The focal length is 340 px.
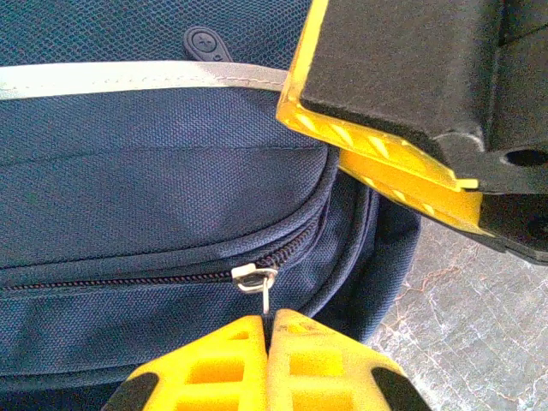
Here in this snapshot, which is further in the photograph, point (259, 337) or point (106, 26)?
point (106, 26)

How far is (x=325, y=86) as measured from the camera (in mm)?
66

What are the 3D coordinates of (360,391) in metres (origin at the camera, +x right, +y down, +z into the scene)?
(0.016, 0.032, 0.057)

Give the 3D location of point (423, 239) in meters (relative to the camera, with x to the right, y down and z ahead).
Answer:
(0.099, 0.021, 0.216)

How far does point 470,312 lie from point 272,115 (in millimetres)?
186

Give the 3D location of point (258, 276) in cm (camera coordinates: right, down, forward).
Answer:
(-0.4, 2.4, 11.8)

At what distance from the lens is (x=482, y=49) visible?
2.04 inches

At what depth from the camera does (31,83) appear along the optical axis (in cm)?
9.8

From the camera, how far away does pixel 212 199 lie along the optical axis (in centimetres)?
11.2

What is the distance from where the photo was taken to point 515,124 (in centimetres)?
4.9

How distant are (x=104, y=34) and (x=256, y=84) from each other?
0.049 metres

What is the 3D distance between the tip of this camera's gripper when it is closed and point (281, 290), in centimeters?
3.8

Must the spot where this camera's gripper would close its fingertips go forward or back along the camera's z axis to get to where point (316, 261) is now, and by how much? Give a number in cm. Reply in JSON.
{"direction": "forward", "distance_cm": 4.1}

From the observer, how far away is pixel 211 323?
0.401 ft

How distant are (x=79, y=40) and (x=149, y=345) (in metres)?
0.102

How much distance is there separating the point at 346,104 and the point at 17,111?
3.79 inches

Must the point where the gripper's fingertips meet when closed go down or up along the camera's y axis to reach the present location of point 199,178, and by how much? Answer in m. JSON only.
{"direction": "up", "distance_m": 0.044}

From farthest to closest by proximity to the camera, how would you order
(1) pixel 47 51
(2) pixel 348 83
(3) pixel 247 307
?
1. (3) pixel 247 307
2. (1) pixel 47 51
3. (2) pixel 348 83

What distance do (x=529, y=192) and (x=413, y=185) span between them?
0.147 ft

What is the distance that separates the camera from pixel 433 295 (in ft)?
0.675

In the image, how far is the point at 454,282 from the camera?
0.210m

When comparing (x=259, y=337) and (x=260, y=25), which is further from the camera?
(x=260, y=25)

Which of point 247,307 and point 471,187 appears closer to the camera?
point 471,187

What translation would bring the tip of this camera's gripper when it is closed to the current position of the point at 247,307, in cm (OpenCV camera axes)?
(-1.0, 0.3, 3.2)

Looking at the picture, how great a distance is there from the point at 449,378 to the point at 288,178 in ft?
0.550

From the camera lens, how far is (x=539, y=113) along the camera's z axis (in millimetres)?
47

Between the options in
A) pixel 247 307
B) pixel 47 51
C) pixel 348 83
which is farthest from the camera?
pixel 247 307
